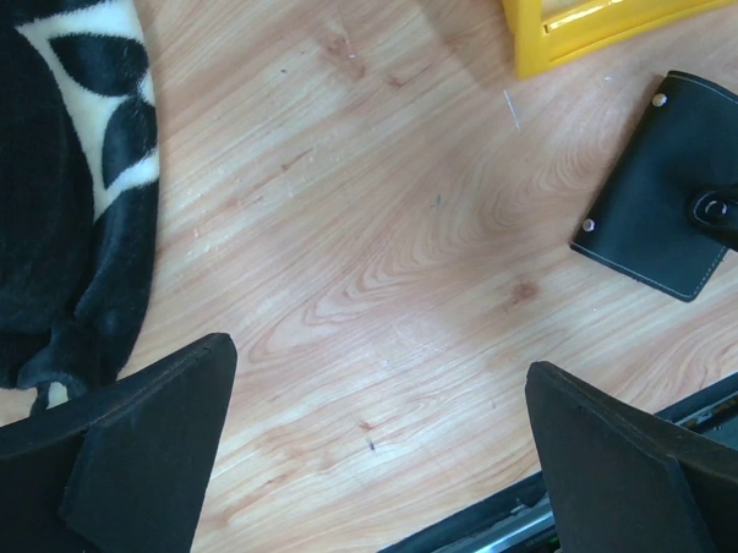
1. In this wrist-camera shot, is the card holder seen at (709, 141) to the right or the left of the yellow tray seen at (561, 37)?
Right
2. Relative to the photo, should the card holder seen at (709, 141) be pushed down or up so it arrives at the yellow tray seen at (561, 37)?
Up
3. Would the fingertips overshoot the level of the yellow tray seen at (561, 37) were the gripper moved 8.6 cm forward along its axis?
No
